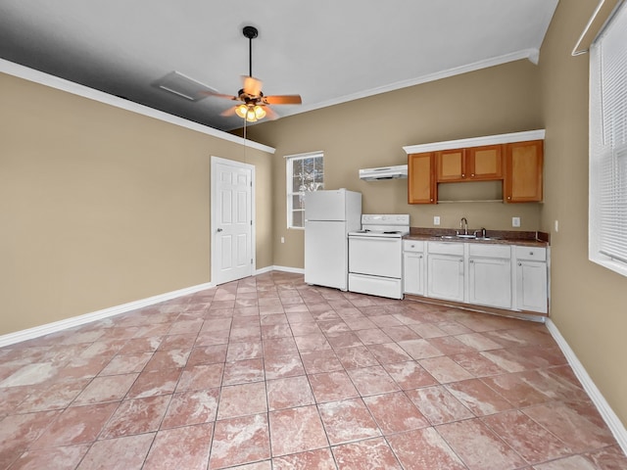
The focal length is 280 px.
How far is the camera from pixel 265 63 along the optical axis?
12.2ft

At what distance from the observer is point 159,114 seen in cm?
381

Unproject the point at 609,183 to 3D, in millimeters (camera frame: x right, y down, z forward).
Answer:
(1831, -318, 1722)

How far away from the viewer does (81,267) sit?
10.3ft

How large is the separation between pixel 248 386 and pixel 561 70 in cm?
379

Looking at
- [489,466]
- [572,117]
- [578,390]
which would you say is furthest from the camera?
[572,117]

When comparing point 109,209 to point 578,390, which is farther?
point 109,209

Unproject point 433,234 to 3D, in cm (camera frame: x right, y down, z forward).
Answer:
(176, -1, 408)

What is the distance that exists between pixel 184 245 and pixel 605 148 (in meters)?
4.61

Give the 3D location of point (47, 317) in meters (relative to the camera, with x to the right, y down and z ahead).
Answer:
(-2.74, 0.85, 2.87)

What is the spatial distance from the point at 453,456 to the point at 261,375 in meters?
1.30

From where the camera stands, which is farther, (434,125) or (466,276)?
(434,125)

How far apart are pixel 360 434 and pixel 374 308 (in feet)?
6.94

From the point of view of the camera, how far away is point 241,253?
205 inches

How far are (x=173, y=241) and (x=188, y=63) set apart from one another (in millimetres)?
2430

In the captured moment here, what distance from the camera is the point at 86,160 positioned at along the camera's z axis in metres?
3.15

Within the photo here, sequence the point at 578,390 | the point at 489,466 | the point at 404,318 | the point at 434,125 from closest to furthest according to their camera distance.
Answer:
the point at 489,466
the point at 578,390
the point at 404,318
the point at 434,125

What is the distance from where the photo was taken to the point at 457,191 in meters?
3.91

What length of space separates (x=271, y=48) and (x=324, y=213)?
2317mm

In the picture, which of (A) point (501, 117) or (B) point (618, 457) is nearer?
(B) point (618, 457)

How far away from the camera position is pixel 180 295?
13.6ft

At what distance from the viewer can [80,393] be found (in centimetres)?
189

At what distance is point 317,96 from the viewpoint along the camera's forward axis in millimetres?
4789
